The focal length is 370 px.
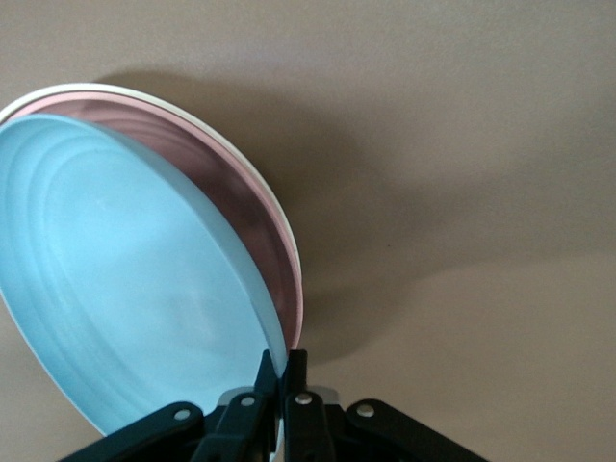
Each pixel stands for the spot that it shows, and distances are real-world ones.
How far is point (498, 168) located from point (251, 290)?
0.412 feet

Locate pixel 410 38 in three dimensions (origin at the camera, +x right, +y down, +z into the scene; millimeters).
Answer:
(42, -82, 156)

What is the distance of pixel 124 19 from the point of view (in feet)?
0.56

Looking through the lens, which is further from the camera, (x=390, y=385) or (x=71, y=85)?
(x=390, y=385)

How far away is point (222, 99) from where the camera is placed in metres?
0.18

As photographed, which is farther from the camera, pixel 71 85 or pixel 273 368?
pixel 71 85

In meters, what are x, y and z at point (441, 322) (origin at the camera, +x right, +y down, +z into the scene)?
(0.075, 0.052, 0.212)

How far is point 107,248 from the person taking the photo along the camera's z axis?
0.599 feet

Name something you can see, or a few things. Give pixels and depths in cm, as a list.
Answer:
- blue plate [125, 279]: 18.9 cm

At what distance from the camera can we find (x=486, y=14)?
0.488 ft

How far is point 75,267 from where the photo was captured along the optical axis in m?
0.19

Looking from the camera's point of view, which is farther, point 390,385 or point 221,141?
point 390,385

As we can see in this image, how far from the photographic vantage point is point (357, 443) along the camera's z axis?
0.10m

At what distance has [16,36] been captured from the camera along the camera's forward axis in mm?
180

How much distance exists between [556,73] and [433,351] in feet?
0.51

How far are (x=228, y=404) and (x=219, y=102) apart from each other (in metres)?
0.14

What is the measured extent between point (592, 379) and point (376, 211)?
6.26 inches

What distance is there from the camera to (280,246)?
0.591 feet
